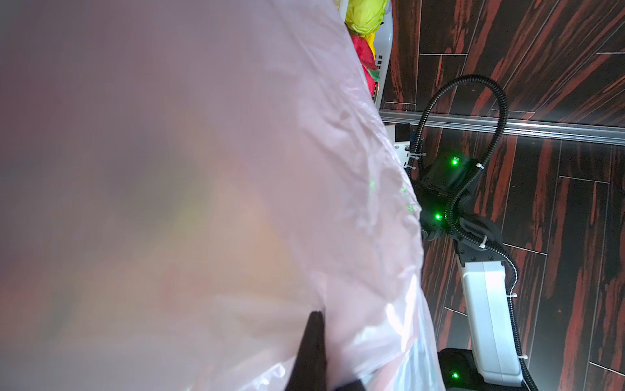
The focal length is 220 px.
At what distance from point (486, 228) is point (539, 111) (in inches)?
21.99

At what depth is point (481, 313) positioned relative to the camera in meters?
0.33

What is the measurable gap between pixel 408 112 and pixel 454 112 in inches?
5.79

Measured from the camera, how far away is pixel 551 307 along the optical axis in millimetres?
602

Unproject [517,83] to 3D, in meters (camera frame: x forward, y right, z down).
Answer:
(0.555, 0.493, -0.274)

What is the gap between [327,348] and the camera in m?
0.08

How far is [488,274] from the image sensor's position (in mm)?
326

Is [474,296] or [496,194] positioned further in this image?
[496,194]

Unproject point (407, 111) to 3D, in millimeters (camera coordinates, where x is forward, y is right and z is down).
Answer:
(810, 315, -301)

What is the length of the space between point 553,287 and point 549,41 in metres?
0.58

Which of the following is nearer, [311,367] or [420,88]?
[311,367]

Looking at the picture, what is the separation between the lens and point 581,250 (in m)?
0.60

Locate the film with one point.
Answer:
[203,168]

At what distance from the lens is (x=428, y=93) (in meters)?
0.69

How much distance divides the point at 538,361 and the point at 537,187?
45.5 cm

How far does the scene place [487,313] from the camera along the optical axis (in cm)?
33.0

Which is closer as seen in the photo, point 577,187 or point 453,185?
point 453,185

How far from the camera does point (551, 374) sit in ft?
1.90
